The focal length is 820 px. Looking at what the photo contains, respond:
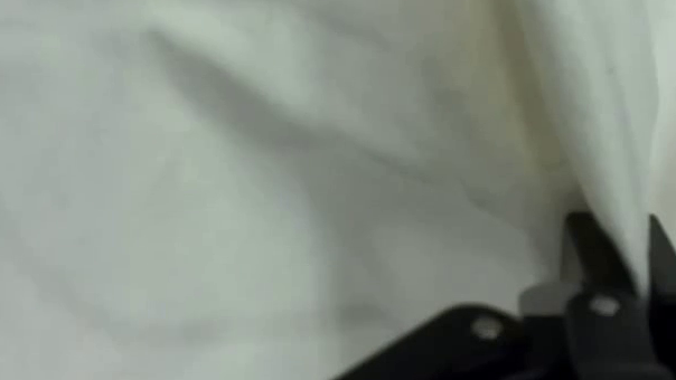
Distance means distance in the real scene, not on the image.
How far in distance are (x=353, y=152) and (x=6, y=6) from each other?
10.3 cm

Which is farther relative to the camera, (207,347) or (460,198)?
(207,347)

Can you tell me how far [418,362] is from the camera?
11.0 cm

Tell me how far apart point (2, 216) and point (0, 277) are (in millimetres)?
19

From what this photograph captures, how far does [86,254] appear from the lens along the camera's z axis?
259 mm

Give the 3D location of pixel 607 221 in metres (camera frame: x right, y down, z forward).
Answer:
(0.053, 0.006, 0.155)

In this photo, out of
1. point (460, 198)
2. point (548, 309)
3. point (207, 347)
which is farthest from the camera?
point (207, 347)

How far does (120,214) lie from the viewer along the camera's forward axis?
0.841ft

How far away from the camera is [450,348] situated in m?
0.112

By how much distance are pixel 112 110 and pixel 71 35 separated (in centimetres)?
2.3

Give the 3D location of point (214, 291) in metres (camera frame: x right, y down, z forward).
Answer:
(-0.037, 0.031, 0.260)

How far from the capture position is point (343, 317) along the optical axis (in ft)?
0.854

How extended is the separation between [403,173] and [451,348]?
128mm

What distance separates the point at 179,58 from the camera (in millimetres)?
243

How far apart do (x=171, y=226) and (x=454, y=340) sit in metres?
0.157

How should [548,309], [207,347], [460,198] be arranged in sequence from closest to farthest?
[548,309] < [460,198] < [207,347]

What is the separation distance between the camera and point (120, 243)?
10.16 inches

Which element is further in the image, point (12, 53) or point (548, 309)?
point (12, 53)

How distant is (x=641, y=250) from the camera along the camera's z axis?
5.58 inches

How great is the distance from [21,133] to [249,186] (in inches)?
2.54

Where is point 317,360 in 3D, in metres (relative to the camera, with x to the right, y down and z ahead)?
(-0.006, 0.054, 0.263)

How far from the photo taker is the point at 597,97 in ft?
0.518
